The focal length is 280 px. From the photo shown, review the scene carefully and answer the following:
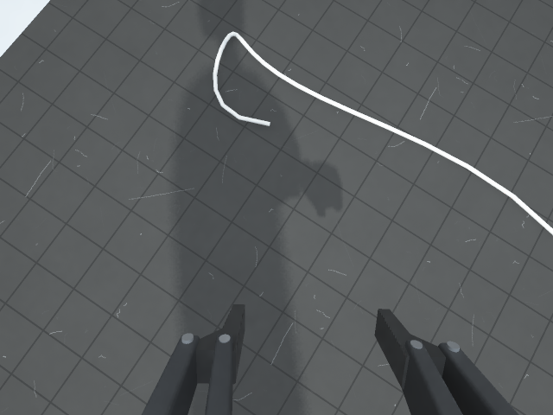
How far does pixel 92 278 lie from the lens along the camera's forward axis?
24.6cm

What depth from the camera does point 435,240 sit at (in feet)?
0.848

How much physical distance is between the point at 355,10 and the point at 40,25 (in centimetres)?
31.1

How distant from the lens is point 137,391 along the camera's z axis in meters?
0.235

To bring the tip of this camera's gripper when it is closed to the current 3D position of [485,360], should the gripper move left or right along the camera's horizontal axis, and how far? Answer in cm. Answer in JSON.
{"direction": "right", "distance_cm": 16.2}

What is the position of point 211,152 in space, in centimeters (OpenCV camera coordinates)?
(-6.1, -5.1, 26.4)

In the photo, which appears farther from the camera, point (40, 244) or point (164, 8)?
point (164, 8)

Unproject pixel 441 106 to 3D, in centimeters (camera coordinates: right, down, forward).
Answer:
(16.0, -9.8, 27.6)

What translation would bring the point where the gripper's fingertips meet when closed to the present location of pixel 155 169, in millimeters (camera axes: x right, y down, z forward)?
(-128, -93, 114)

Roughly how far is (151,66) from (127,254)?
179 millimetres

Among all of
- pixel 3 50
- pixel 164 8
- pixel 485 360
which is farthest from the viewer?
pixel 3 50

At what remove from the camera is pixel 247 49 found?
0.277 m

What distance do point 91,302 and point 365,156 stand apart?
276 mm

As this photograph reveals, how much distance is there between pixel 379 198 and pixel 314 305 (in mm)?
114

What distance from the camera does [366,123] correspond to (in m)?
0.272

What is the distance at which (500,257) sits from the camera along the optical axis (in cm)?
25.8

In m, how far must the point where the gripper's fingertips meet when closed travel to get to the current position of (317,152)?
0.164

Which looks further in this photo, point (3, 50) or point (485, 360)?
point (3, 50)

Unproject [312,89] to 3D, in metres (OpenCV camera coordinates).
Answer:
(0.035, -0.114, 0.275)

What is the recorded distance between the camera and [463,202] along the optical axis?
0.264 m

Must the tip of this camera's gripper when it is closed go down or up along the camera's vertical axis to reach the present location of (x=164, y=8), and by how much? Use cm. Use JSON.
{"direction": "up", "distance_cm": 25.6}

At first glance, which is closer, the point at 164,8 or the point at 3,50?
the point at 164,8

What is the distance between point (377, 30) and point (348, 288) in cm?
25.4

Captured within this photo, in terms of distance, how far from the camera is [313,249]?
255mm

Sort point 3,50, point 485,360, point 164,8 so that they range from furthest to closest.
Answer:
point 3,50 → point 164,8 → point 485,360

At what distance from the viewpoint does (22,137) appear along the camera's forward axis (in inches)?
10.31

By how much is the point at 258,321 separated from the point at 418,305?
14.1cm
